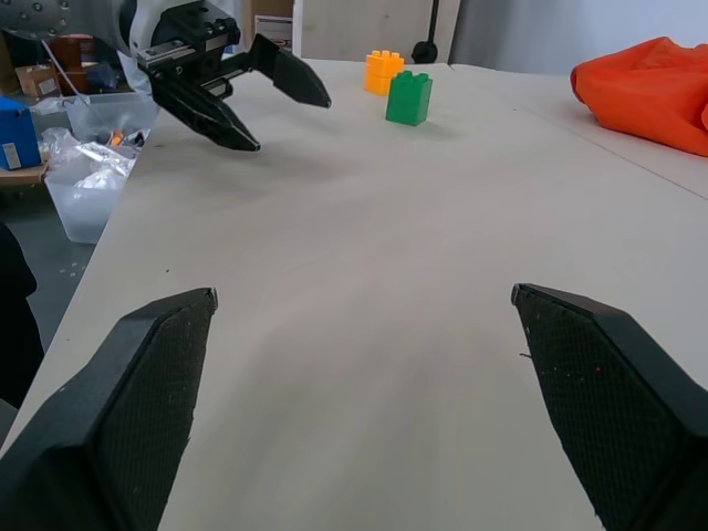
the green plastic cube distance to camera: 39 centimetres
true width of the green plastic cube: 4 centimetres
